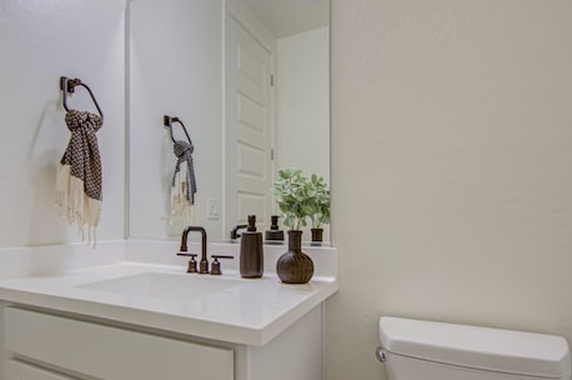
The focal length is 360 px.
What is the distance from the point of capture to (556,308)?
3.15ft

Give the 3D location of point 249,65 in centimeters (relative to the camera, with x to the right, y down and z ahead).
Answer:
(-14, -45, 136)

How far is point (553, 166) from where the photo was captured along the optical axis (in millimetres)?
986

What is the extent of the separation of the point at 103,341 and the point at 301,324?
52 cm

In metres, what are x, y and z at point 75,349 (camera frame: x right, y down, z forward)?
(-0.54, 0.41, 0.85)

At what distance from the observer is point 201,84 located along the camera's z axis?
1.46 metres

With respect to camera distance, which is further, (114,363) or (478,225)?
(478,225)

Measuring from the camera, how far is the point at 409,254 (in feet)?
3.60

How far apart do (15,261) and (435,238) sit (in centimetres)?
132

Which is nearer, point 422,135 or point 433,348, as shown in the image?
point 433,348

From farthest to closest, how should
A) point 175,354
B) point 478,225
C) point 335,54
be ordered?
point 335,54
point 478,225
point 175,354

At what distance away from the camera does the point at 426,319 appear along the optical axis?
1.06 meters

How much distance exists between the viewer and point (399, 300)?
1.09m

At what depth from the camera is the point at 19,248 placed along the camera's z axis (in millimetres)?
1126

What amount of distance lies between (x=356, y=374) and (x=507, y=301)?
484mm

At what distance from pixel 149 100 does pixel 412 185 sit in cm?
114

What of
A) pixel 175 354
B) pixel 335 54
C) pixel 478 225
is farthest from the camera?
pixel 335 54

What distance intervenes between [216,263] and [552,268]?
3.21 ft

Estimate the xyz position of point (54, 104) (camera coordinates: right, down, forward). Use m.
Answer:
(-0.84, -0.31, 1.27)

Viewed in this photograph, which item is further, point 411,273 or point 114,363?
point 411,273

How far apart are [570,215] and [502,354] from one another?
0.41 meters

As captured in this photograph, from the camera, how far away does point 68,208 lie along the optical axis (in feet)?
3.88

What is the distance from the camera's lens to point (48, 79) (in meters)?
1.25
